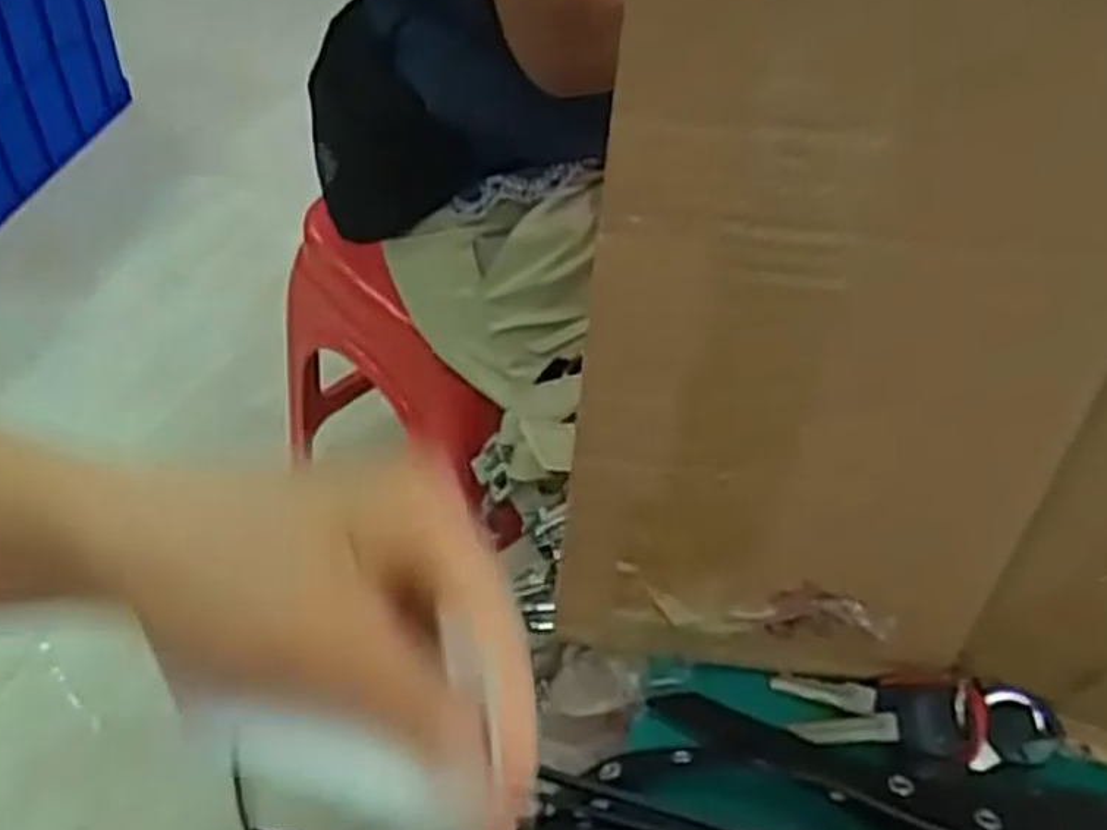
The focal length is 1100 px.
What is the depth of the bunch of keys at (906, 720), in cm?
44.1
